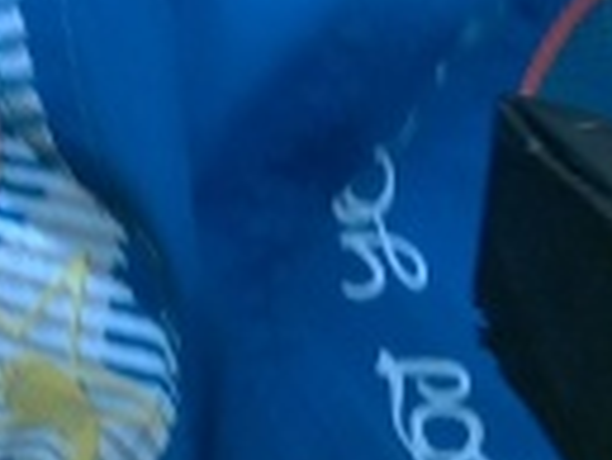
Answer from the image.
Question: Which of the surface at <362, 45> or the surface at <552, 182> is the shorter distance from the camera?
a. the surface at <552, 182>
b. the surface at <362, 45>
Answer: a.

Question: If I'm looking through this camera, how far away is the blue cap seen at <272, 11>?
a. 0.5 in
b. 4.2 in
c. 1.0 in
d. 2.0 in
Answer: b.

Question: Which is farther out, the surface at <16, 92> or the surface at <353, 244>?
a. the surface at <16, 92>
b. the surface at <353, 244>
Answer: b.

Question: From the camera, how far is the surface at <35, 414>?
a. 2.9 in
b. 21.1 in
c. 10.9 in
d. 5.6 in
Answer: d.

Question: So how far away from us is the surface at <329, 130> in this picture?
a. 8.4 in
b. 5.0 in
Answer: b.

